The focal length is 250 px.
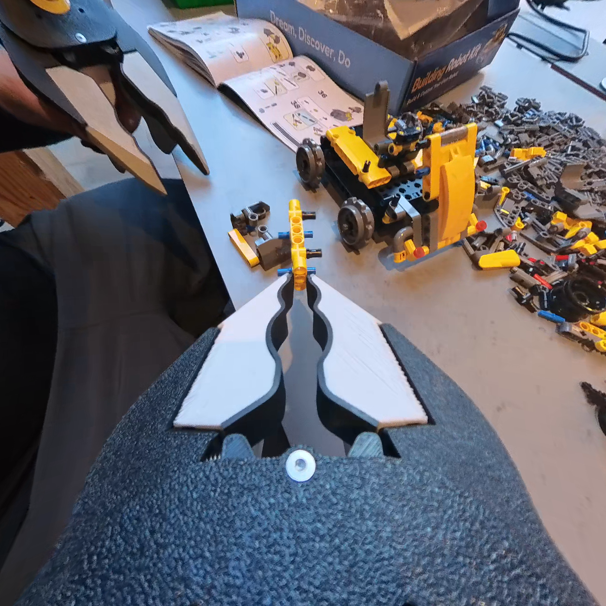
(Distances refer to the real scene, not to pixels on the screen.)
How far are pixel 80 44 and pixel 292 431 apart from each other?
1.031ft

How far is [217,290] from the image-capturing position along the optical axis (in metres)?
0.438

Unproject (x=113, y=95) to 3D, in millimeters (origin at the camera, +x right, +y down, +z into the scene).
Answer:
(-169, -184, 226)

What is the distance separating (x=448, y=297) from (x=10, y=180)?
3.589 feet

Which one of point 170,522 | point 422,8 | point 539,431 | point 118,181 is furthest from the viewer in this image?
point 118,181

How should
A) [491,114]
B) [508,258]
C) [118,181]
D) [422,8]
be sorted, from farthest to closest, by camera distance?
[118,181] → [491,114] → [422,8] → [508,258]

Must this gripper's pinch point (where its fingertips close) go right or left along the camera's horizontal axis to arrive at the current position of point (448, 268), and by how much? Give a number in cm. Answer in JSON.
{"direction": "right", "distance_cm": 12.6}

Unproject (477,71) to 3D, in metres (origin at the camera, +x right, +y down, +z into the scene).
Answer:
(0.252, -0.334, 0.366)

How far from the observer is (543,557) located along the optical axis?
0.043m

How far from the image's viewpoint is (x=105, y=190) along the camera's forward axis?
1.184ft

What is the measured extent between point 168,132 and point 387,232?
8.64 inches

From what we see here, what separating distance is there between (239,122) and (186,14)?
299mm

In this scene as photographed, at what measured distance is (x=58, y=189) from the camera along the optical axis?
0.773 metres

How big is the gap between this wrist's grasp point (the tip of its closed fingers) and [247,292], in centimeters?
6.2

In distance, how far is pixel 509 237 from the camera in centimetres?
23.0

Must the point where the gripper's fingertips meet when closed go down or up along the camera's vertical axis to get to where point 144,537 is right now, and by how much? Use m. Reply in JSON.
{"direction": "down", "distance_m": 0.053}

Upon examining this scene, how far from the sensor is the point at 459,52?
0.295 meters

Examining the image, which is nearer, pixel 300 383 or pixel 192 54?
pixel 300 383

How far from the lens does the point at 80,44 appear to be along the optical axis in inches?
7.39

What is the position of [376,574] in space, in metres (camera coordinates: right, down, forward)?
(0.011, 0.041, 0.039)

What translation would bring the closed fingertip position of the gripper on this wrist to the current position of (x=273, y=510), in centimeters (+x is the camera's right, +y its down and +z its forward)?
(-0.5, 5.1, -10.7)

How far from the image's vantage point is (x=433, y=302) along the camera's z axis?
0.203m

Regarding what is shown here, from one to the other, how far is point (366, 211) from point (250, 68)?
299mm

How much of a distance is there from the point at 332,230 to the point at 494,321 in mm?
149

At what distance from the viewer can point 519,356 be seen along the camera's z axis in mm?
186

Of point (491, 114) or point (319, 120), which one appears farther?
point (491, 114)
